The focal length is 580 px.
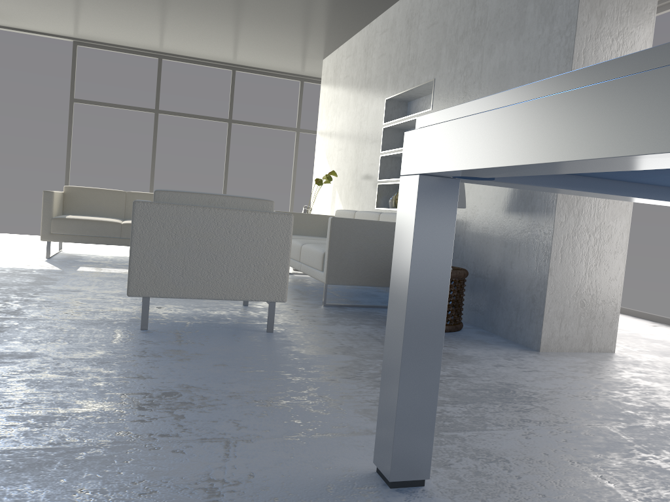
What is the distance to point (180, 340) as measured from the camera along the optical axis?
8.33 feet

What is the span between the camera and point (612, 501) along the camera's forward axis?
4.47 feet

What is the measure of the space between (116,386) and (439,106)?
3121 millimetres

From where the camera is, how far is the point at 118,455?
1.37m

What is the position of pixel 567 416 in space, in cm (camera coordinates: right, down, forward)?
(79, 56, 197)

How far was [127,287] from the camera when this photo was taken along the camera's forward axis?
8.64ft

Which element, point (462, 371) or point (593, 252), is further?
point (593, 252)

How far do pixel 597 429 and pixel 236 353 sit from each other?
1.38 meters

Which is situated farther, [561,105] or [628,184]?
[628,184]

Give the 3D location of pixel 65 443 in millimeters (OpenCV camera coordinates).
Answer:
(-657, 469, 1412)

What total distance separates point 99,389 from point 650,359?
267 cm

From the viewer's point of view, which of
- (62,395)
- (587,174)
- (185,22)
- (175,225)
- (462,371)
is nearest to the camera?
(587,174)

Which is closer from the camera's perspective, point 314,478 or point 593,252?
point 314,478

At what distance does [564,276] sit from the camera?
2981 mm

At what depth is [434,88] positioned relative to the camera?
4.29 m

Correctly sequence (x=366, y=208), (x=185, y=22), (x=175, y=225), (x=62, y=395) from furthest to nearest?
(x=185, y=22) → (x=366, y=208) → (x=175, y=225) → (x=62, y=395)

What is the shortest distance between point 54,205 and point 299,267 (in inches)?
93.2

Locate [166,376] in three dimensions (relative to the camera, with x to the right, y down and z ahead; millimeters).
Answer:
(-586, 436, 2018)

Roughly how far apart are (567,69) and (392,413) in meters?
2.29

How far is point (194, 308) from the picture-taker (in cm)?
334

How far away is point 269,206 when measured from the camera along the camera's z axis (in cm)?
286

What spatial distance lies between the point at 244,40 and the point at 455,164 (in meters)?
6.10

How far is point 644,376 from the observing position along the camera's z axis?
2.64 meters
